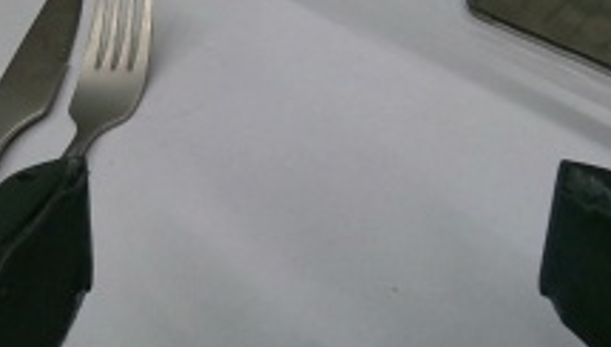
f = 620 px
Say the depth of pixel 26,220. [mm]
72 millimeters
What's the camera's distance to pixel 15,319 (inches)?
2.7 inches
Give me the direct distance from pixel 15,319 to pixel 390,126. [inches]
5.3 inches
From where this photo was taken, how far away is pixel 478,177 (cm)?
17.3 centimeters
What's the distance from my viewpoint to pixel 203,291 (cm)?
15.2 centimeters
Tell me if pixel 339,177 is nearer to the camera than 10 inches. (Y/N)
Y
